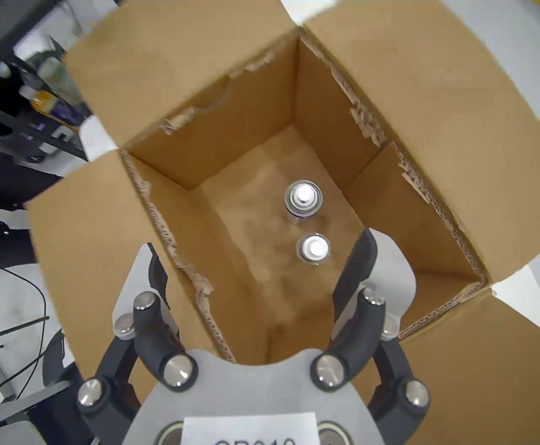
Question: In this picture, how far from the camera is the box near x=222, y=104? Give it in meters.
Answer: Estimated at 0.232 m.

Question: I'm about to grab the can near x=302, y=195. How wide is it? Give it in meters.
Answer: Approximately 0.045 m.

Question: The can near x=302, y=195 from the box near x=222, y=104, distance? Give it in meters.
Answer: Looks like 0.141 m.

